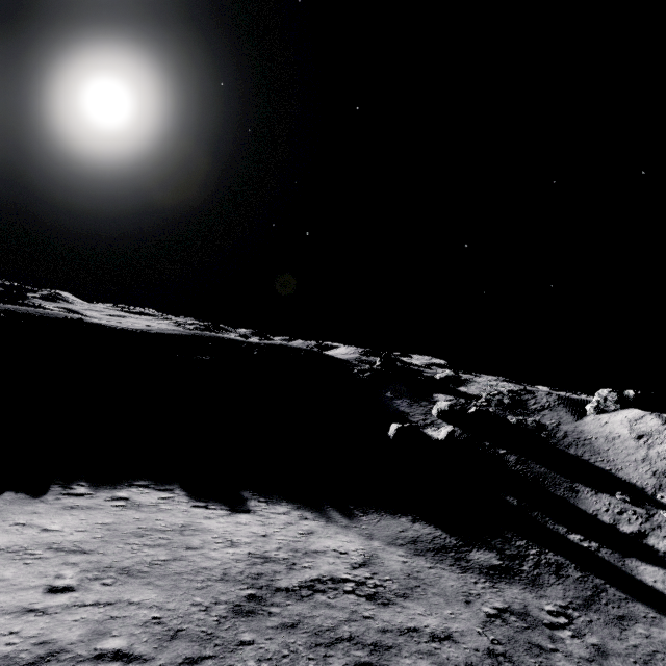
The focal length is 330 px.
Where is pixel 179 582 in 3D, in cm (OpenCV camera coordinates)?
(-551, 895, 1196)

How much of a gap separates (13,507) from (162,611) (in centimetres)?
943

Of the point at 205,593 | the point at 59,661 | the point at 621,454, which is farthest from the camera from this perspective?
the point at 621,454

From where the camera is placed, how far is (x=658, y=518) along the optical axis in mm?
22891

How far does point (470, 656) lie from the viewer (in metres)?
11.9

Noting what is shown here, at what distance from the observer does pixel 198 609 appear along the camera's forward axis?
10.9 m

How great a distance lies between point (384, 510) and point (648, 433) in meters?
27.6

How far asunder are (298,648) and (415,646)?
14.3 feet

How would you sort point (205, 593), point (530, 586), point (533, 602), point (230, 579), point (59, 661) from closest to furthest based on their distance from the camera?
point (59, 661), point (205, 593), point (230, 579), point (533, 602), point (530, 586)

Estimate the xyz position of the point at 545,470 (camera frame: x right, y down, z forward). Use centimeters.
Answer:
(1813, 1175, 2838)

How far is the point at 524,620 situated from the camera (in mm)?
14781

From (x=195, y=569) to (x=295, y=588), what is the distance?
154 inches

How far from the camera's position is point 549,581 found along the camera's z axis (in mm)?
17938

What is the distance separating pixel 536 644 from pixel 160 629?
14.4 metres

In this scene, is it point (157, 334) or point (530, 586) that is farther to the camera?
point (157, 334)

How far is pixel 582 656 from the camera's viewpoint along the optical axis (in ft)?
44.5

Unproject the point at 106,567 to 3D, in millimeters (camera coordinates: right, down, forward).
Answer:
(-8140, 8440, 11977)

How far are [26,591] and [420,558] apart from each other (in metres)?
16.6

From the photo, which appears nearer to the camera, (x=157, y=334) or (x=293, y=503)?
(x=293, y=503)

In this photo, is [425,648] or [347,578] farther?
[347,578]

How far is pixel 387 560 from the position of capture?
16734 mm

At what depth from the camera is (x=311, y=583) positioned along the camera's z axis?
13.5 m

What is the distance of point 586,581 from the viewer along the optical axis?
18.2m
